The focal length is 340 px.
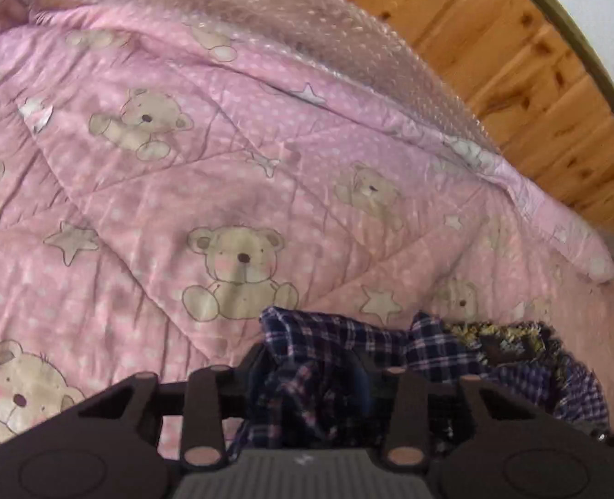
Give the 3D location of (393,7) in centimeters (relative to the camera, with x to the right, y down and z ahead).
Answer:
(7.1, -20.4, 22.6)

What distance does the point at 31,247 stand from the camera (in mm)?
123

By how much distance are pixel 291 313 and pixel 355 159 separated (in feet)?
0.52

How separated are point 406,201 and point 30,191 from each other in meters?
0.26

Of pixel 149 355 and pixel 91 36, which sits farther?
pixel 91 36

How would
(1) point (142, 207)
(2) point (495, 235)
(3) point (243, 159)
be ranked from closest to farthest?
(1) point (142, 207) → (3) point (243, 159) → (2) point (495, 235)

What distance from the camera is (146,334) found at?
0.13 m

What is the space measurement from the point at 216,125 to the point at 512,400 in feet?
0.71

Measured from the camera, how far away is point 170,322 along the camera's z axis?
0.14 m

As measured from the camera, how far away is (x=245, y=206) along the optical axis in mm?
190

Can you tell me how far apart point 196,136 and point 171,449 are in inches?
6.86

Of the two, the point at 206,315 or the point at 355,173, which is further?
the point at 355,173

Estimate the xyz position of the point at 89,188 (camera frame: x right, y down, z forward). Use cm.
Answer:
(-11.3, -3.4, 15.1)

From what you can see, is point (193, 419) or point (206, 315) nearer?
point (193, 419)

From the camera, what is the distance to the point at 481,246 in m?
0.29

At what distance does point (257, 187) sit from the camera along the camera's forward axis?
0.20 m

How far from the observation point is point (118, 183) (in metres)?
0.16

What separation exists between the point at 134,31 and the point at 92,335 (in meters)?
0.23

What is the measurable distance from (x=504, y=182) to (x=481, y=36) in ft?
0.61

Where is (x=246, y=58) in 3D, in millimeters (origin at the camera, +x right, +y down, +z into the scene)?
(-45, -144, 226)

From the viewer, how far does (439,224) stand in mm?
271

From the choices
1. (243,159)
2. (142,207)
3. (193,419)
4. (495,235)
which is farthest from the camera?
(495,235)

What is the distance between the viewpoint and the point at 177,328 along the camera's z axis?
14.1 centimetres
